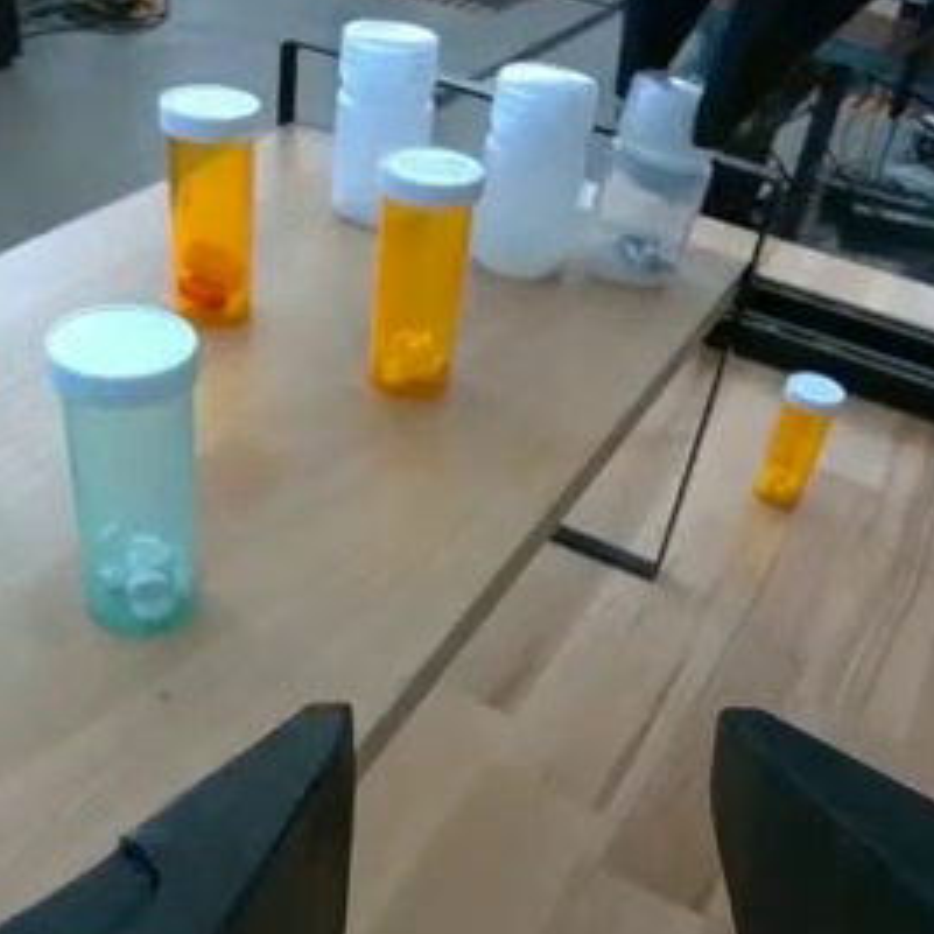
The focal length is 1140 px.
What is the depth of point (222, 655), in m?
0.227
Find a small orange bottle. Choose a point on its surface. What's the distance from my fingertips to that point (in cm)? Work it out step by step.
Where the fingertips would meet: at (556, 764), depth ≈ 11.0 cm
Small orange bottle: at (813, 397), depth ≈ 51.6 cm
Forward = object depth − fingertip depth = 51.6 − 11.0 = 40.6 cm
Right of the fingertips ≈ 15.5 cm
Down from the fingertips ≈ -9.6 cm
Total distance = √(forward² + right² + down²) = √(40.6² + 15.5² + (-9.6)²) = 44.5 cm
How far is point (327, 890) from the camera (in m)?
0.089
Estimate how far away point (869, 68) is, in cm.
148.4
